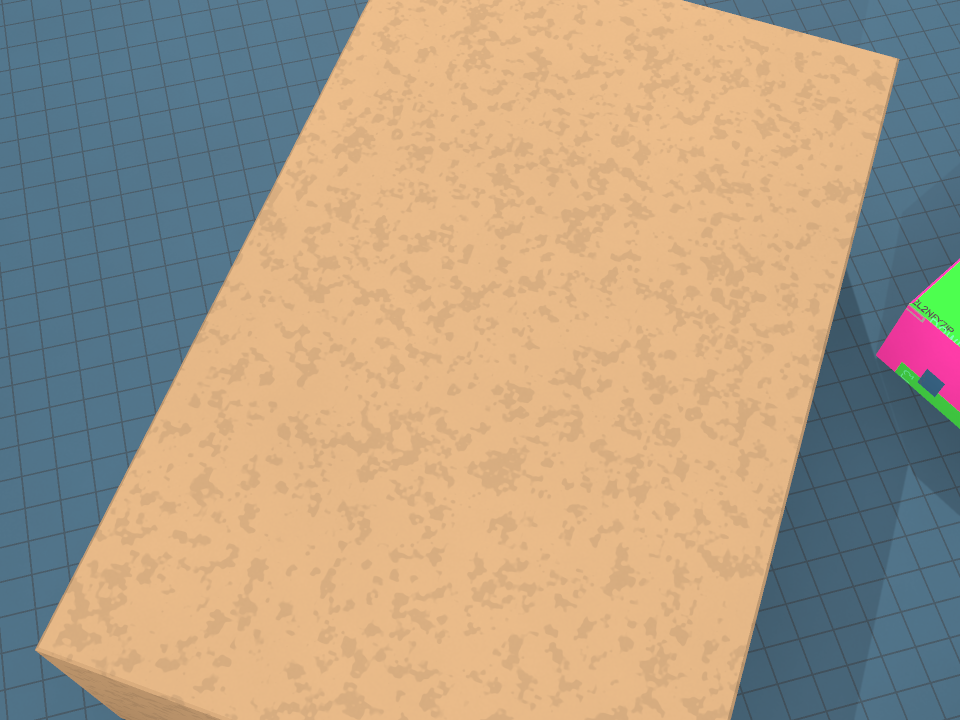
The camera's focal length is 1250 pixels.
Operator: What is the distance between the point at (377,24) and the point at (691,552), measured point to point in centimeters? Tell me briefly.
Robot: Around 18.5 cm.
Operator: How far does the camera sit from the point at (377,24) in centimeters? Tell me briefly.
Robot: Approximately 38.0 cm.
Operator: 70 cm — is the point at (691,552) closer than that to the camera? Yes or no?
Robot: yes
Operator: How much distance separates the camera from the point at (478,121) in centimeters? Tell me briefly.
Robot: It's roughly 36.4 cm from the lens.
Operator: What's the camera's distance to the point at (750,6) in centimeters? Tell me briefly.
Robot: I'd say 49.4 cm.
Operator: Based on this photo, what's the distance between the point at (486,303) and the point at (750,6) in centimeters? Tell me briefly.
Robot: They're about 22.6 cm apart.
